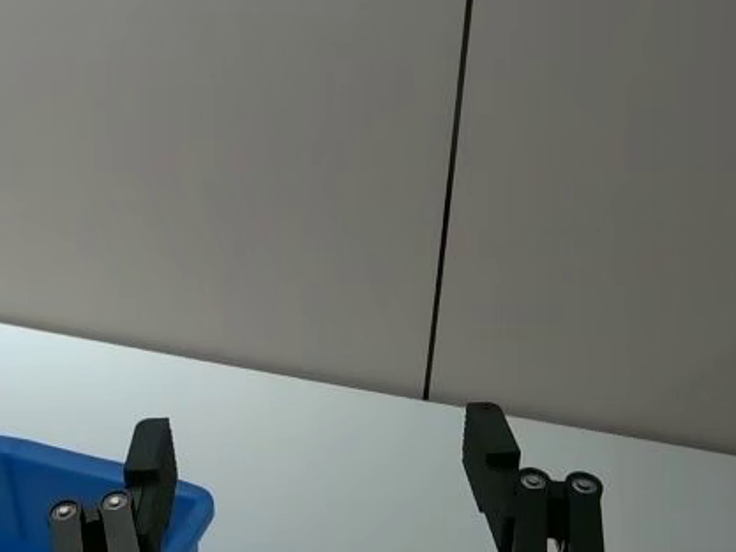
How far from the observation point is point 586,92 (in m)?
0.463

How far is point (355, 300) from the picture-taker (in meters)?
0.564

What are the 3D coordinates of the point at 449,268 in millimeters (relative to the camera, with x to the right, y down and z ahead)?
(60, -6, 535)

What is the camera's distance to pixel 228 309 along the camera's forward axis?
23.35 inches

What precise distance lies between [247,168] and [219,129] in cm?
3.7

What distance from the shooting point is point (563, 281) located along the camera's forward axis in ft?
1.709

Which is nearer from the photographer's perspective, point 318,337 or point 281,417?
point 281,417

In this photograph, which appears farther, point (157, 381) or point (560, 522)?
point (157, 381)

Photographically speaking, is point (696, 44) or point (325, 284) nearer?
point (696, 44)

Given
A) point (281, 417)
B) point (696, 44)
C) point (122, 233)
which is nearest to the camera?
point (696, 44)

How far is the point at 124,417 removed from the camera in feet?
1.720

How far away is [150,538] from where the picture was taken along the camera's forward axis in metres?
0.144

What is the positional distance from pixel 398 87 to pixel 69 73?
0.266 meters

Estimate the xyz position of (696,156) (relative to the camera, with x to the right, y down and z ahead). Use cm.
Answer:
(21.0, -7.8, 46.6)

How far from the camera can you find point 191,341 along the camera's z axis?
0.615m

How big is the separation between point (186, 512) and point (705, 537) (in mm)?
327

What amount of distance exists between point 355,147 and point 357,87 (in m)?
0.044

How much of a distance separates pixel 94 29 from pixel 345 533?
411 mm

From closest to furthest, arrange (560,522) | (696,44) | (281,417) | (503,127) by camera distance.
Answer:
1. (560,522)
2. (696,44)
3. (503,127)
4. (281,417)

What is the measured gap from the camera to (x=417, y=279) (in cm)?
54.5

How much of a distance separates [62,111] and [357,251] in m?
0.269

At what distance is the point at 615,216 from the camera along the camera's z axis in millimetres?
493

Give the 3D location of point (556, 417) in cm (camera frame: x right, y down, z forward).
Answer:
(14.8, 11.2, 57.1)
